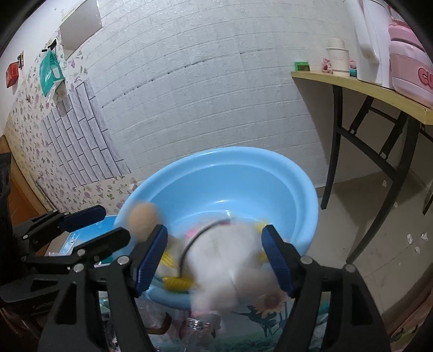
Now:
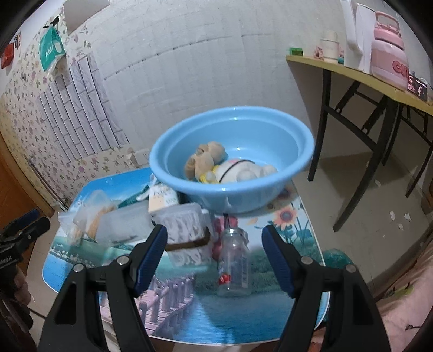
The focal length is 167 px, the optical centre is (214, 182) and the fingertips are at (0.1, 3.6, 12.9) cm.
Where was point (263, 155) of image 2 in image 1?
[257, 209]
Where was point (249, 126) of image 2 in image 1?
[241, 173]
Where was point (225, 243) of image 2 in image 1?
[187, 332]
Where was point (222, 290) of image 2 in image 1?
out of view
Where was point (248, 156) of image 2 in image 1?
[239, 210]
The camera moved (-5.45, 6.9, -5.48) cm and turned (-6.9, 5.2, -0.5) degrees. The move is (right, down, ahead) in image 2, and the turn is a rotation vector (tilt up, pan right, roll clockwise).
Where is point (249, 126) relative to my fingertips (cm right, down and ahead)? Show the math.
In image 1: (241, 173)
Lens distortion: too large to triangulate
Depth ≈ 32.8 cm
Right of the camera ≈ 7.2 cm
Down from the camera ≈ -11.7 cm
From the fingertips = (right, down, depth) - fingertips = (7.2, -11.7, 32.8) - (0.1, 3.6, 12.9) = (7.1, -15.3, 19.9) cm
Would closing now pinch that exact spot? no
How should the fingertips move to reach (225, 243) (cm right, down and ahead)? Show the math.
In image 1: (187, 332)
Lens distortion: too large to triangulate
Depth ≈ 18.6 cm
Right of the camera ≈ 1.2 cm
Down from the camera ≈ 7.0 cm
From the fingertips = (right, down, depth) - fingertips = (1.2, 7.0, 18.6) - (0.1, 3.6, 12.9) = (1.1, 3.4, 5.7) cm
Would closing now pinch that exact spot? no
